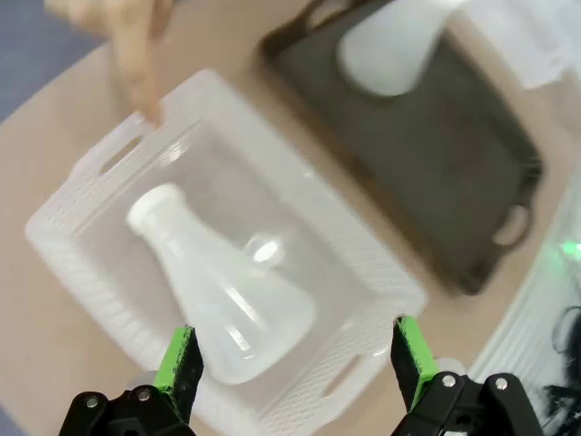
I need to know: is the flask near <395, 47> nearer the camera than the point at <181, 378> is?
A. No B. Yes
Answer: A
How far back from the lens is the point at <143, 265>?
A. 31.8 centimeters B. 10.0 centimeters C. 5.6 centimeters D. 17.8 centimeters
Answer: A
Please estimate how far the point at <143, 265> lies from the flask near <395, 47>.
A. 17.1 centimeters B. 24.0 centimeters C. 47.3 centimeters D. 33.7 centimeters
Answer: D
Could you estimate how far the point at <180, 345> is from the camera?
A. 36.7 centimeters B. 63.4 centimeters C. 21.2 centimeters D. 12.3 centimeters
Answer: D
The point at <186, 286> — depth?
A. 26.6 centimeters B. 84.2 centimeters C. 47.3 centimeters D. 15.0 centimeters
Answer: A
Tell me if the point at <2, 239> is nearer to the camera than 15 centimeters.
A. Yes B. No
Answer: B
